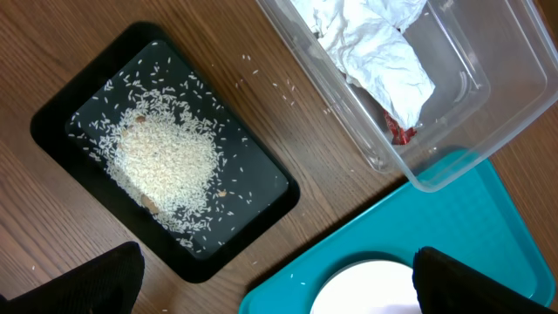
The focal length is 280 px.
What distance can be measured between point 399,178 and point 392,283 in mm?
154

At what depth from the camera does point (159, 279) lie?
387mm

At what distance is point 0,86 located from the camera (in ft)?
1.081

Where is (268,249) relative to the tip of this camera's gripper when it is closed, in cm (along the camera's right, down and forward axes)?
(-1.7, 9.3, 29.8)

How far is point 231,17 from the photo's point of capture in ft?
1.111

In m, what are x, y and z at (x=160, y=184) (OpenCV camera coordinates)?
(-0.153, 0.034, 0.361)

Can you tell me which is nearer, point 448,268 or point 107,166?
point 448,268

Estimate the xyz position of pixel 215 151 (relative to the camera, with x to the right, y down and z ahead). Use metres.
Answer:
(-0.083, -0.008, 0.360)

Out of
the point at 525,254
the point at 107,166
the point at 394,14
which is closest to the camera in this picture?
the point at 394,14

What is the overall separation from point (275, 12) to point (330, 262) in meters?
0.337

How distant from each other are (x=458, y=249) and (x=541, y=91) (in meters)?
0.244

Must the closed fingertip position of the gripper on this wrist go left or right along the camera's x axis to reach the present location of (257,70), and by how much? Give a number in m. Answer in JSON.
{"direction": "left", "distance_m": 0.028}

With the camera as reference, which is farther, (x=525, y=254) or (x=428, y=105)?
(x=525, y=254)

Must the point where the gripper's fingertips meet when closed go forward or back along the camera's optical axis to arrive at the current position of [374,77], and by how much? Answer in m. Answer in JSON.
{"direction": "forward", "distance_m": 0.217}

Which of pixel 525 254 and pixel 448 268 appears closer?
pixel 448 268

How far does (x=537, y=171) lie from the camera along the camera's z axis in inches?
16.18

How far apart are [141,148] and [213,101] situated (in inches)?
4.20

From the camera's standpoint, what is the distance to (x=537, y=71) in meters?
0.290

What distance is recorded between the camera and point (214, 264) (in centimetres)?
37.6

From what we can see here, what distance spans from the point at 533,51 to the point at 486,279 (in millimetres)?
323

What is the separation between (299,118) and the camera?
1.200ft

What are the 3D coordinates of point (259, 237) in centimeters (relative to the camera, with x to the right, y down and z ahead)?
(-2.9, 10.9, 38.8)

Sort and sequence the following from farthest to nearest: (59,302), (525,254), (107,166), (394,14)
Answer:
(525,254)
(107,166)
(394,14)
(59,302)

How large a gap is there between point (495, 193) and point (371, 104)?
0.762ft

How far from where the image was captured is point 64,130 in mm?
339

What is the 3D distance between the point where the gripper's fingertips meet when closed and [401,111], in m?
0.276

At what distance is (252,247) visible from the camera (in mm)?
390
